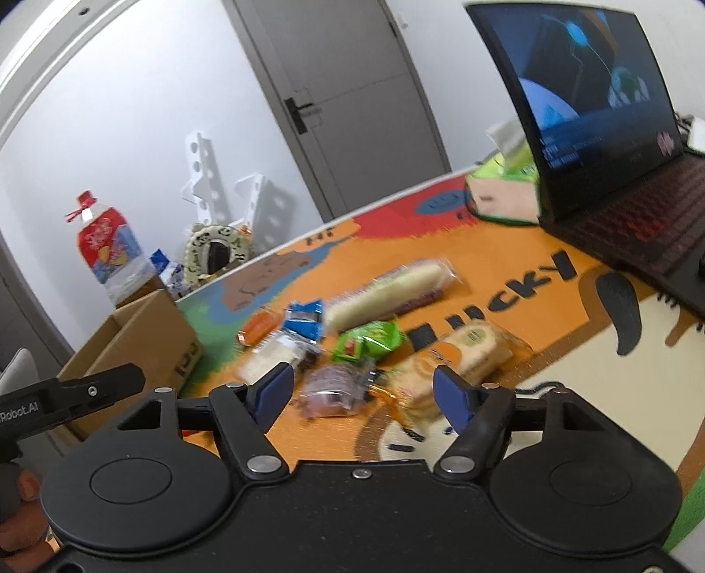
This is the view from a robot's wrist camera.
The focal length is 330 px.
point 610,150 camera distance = 27cm
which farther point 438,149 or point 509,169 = Point 438,149
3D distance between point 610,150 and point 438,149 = 180cm
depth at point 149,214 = 179cm
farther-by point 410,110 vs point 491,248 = 144cm
